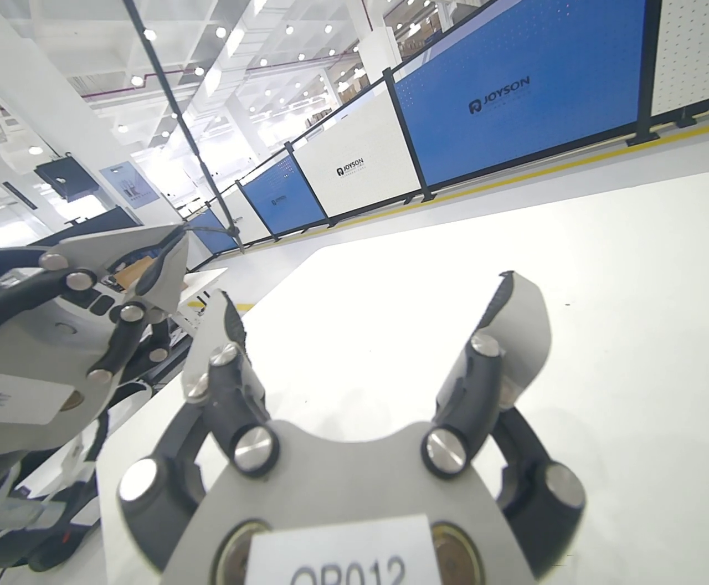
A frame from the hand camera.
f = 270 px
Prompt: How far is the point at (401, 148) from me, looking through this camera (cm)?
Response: 223.7

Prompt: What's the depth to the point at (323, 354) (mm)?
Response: 327

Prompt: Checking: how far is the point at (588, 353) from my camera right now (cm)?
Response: 18.9

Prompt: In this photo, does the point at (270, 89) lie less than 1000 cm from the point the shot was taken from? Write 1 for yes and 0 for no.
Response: 1

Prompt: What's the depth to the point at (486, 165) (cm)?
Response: 203.6

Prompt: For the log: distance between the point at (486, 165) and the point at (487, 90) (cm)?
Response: 51.5

